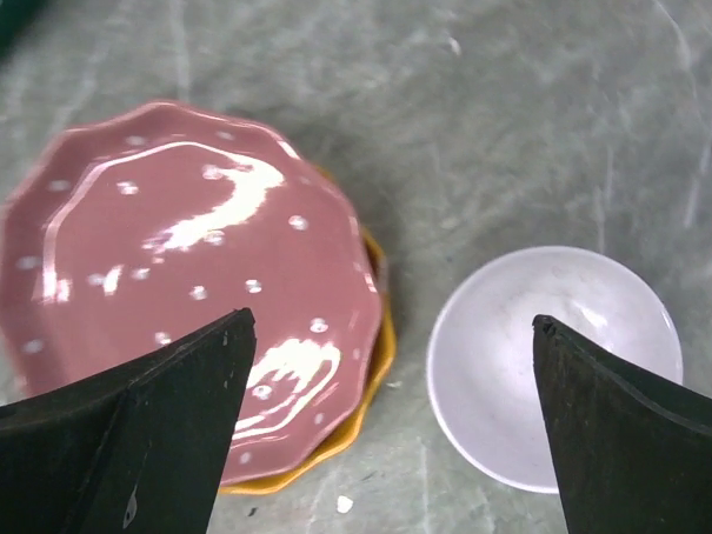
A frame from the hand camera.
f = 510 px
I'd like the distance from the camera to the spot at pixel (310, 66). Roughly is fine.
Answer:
approximately 0.29 meters
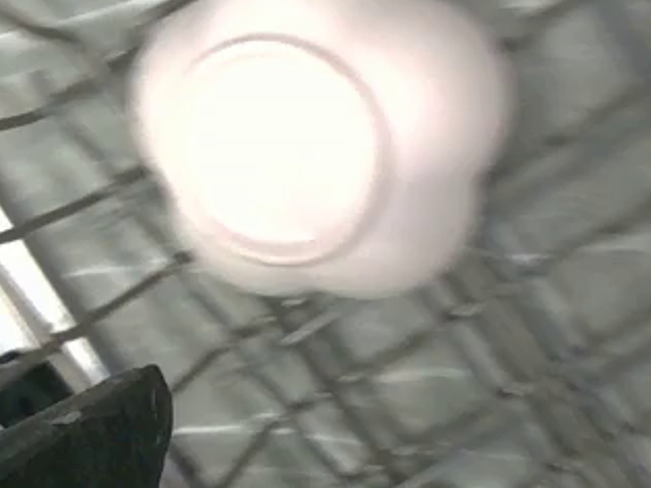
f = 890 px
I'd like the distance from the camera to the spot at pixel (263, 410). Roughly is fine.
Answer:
approximately 0.30 meters
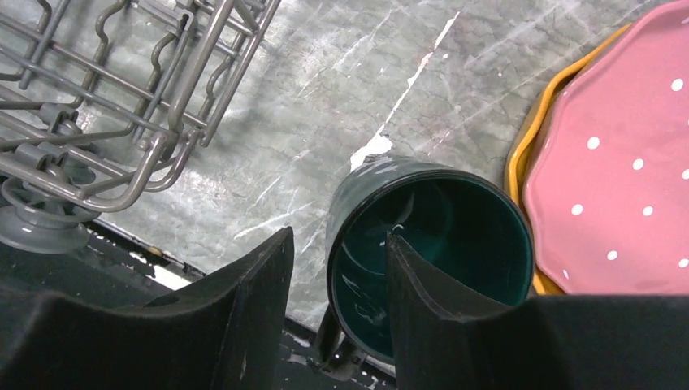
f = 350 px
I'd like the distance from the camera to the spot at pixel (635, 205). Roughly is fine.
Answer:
approximately 0.21 meters
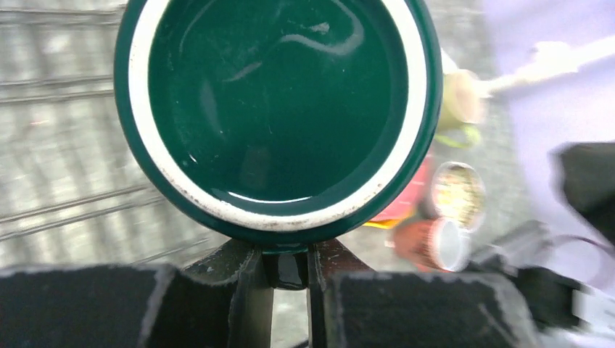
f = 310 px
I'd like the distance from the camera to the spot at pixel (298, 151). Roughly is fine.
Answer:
approximately 0.09 meters
